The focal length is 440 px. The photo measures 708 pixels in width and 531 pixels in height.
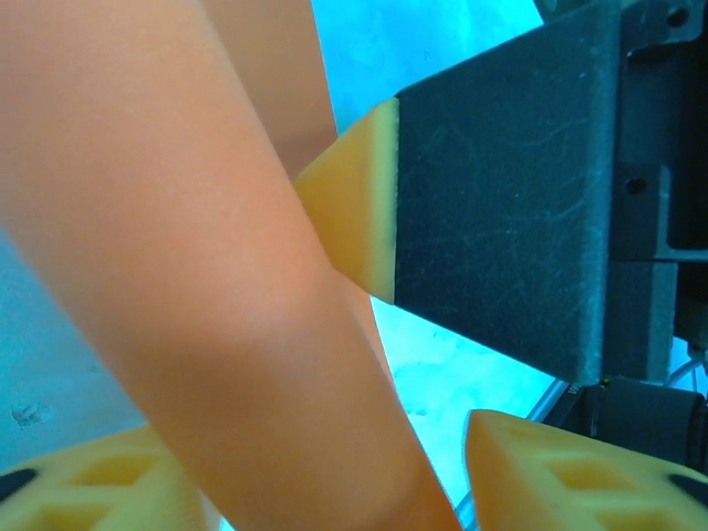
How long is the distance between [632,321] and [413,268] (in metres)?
0.03

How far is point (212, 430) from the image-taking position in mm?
56

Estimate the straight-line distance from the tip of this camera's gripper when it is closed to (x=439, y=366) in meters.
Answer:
0.12

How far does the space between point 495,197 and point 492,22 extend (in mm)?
217

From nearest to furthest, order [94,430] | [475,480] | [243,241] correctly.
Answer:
[243,241] → [475,480] → [94,430]

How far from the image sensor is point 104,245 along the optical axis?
47 millimetres

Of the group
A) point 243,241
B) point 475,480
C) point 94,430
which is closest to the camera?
point 243,241

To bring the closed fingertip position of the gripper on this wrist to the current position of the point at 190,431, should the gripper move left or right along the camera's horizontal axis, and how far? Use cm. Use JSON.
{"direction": "left", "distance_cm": 2.1}

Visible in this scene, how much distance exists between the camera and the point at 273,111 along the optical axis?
14.2 centimetres

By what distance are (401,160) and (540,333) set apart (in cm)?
3.3

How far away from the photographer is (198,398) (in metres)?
0.05

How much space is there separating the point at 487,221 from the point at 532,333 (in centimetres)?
1.7

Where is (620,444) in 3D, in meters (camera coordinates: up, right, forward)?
(-0.108, 0.168, 0.265)

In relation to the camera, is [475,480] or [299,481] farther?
[475,480]

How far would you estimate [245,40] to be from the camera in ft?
0.44

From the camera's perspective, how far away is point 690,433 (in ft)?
0.78

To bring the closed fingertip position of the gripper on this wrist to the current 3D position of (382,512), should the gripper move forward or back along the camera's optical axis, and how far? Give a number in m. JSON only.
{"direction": "back", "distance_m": 0.030}

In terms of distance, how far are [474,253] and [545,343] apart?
1.6 centimetres

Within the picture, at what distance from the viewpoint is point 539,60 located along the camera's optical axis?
5.7 cm

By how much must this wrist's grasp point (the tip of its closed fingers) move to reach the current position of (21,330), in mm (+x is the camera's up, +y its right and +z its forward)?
(20, -77, 6)

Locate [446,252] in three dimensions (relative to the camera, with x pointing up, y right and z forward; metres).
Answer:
(0.003, 0.015, 0.067)

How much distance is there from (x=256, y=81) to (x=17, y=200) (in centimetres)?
10.5

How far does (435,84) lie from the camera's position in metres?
0.06

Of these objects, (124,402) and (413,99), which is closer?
(413,99)

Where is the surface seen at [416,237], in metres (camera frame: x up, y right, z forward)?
(0.005, 0.011, 0.069)

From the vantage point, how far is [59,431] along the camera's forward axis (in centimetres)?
10.5
